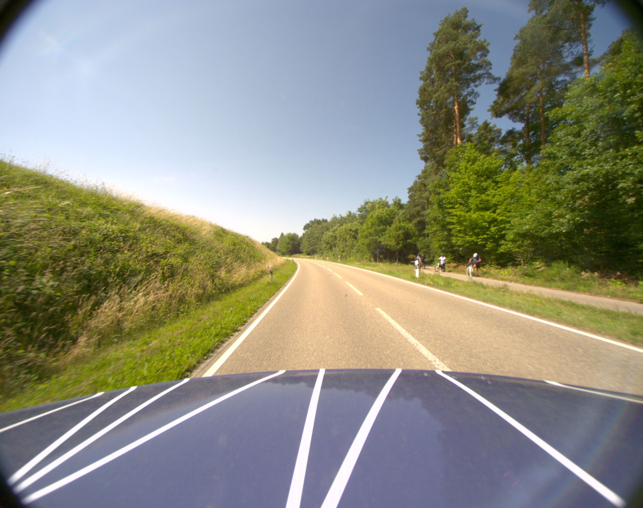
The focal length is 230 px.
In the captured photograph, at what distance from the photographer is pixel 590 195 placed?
8868 millimetres

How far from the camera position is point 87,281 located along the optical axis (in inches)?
210

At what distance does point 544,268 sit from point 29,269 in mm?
20360

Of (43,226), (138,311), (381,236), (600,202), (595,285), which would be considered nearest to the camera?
(138,311)

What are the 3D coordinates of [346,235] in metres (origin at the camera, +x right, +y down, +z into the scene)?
(6.25, -5.38, 58.09)

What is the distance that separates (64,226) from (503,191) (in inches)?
932

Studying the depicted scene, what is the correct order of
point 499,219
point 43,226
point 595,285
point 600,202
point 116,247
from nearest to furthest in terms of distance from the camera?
1. point 43,226
2. point 116,247
3. point 600,202
4. point 595,285
5. point 499,219

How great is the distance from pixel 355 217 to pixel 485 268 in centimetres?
5398

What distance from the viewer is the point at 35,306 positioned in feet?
13.5

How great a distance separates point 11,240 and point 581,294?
729 inches

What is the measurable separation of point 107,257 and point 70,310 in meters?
2.55

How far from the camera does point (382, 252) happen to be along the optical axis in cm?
3695

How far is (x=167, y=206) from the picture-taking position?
12.4 meters

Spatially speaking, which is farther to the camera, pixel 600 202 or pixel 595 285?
pixel 595 285

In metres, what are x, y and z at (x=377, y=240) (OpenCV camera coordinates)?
(8.77, -2.54, 36.39)

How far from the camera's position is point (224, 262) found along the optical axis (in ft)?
42.1

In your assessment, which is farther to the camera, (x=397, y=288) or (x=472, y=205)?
(x=472, y=205)

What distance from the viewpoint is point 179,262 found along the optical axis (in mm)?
8451

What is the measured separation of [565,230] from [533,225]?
137 cm

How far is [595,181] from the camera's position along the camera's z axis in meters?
7.89

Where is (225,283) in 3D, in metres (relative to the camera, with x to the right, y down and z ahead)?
(-4.21, 1.17, 9.80)

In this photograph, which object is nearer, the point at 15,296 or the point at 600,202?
the point at 15,296

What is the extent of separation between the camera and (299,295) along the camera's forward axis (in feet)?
30.7
